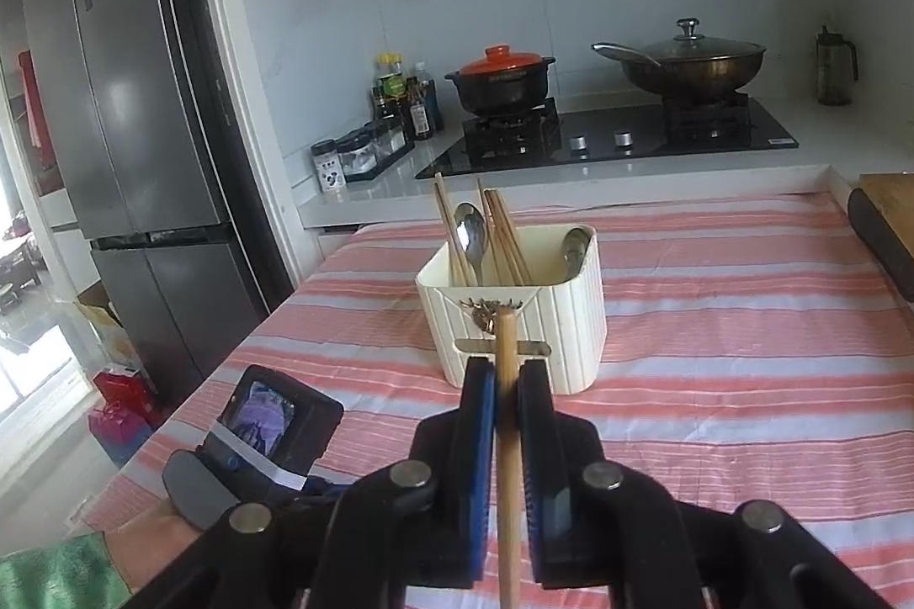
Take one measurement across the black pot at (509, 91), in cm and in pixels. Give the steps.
Physical size ≈ 19.6 cm
Edges: (459, 97), (547, 82)
Size in pixels = sqrt((547 - 459)^2 + (97 - 82)^2) = 89 px
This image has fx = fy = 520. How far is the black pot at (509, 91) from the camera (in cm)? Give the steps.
Depth = focal length * physical size / size in pixels = 520 * 19.6 / 89 = 114.5 cm
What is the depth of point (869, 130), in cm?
82.5
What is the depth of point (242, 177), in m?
0.958
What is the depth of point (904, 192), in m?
0.536
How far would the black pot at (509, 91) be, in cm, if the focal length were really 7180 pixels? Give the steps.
Depth = focal length * physical size / size in pixels = 7180 * 19.6 / 89 = 1581.2 cm
